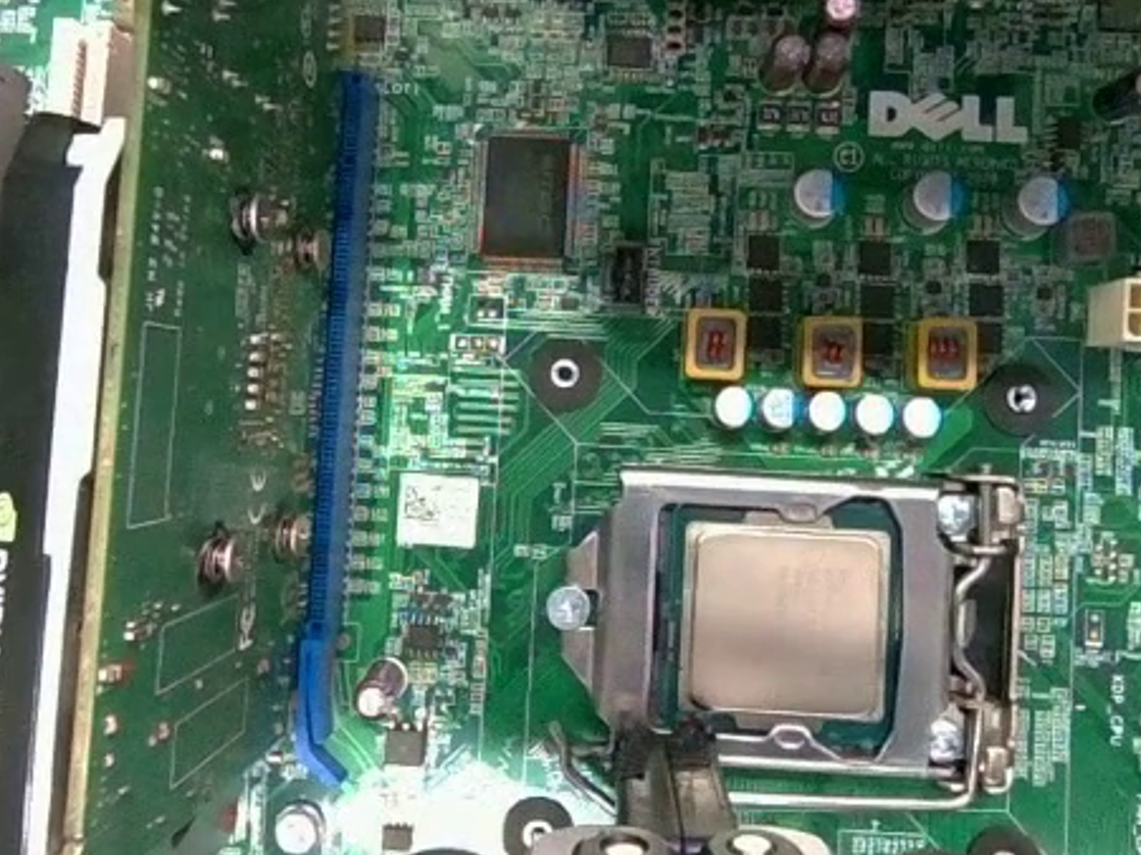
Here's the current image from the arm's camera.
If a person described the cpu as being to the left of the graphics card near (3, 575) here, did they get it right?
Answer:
no
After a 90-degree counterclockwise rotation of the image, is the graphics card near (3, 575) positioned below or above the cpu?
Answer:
below
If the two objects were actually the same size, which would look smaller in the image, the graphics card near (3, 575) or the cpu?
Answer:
the cpu
